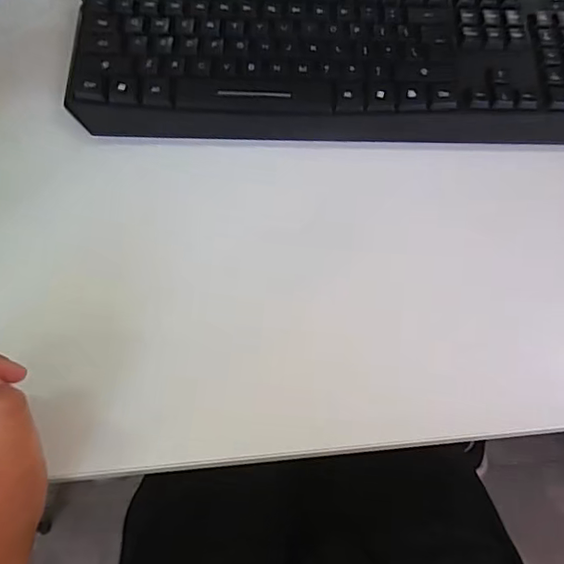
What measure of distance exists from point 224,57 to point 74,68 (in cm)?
11.3

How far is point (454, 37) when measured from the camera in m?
0.409

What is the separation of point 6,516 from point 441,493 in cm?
32.1

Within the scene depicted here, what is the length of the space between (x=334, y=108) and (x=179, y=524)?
1.207 ft

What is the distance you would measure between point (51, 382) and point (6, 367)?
0.132ft

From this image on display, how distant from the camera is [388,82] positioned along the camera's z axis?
1.292 feet

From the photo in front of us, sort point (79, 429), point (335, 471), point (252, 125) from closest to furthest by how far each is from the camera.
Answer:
point (79, 429)
point (252, 125)
point (335, 471)

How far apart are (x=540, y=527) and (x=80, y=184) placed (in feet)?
3.503

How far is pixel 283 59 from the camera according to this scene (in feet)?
1.318

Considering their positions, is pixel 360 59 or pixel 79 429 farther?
pixel 360 59

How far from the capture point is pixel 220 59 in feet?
1.328

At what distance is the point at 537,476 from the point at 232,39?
3.339 feet

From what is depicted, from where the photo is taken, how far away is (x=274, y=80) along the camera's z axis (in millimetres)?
397

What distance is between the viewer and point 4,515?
27.4 centimetres

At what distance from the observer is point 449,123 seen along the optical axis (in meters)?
0.393

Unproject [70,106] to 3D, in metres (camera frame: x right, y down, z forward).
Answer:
(-0.152, -0.129, 0.405)

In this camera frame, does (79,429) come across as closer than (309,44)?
Yes

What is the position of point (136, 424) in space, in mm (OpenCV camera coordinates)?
(-89, 89, 342)

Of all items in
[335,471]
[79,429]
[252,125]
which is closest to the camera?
[79,429]

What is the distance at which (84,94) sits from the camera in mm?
400

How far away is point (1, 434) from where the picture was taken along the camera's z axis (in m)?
0.275

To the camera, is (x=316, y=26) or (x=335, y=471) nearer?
(x=316, y=26)

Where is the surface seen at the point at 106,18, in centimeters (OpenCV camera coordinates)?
(-13.3, -20.3, 42.3)
